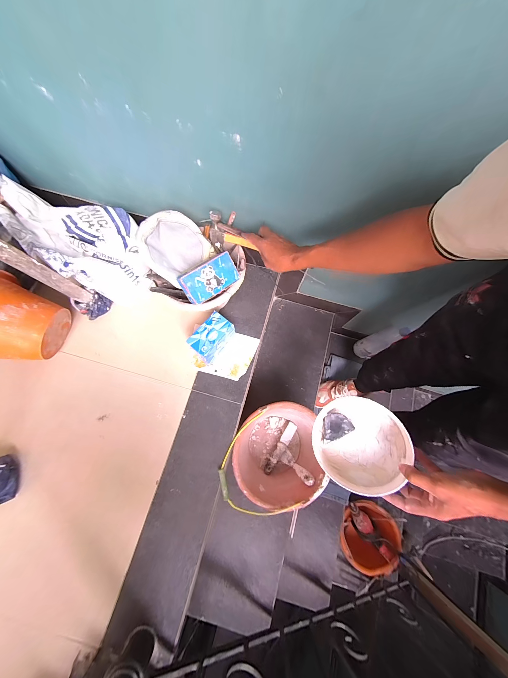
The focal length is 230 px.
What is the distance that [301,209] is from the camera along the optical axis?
0.575 meters

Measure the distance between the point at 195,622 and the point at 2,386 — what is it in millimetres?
895

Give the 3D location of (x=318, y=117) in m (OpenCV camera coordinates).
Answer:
(0.111, -0.384, 0.396)

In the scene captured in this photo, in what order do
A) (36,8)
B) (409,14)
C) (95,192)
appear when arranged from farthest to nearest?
(95,192), (36,8), (409,14)

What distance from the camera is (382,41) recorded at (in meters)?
0.306

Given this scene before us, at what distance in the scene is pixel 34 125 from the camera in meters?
0.534

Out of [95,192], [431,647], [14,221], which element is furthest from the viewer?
[431,647]

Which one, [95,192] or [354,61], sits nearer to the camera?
[354,61]

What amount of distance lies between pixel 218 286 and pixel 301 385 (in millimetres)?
539

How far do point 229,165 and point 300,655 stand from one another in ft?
4.191

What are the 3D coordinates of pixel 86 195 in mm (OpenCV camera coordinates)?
(-529, -454, 716)

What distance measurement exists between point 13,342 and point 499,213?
0.902m

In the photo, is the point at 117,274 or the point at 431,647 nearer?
the point at 117,274

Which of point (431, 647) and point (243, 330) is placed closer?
point (243, 330)

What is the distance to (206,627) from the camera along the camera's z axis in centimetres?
67.7

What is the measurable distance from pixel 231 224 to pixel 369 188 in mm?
349

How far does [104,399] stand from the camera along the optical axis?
2.250 feet

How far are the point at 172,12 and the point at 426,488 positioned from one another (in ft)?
2.697

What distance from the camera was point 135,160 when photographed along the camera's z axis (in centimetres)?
56.1

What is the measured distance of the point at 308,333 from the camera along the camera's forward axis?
98.8 centimetres

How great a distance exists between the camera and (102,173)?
24.58 inches

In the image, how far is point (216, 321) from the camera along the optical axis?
2.186 ft

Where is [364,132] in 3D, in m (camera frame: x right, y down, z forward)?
(0.192, -0.361, 0.400)
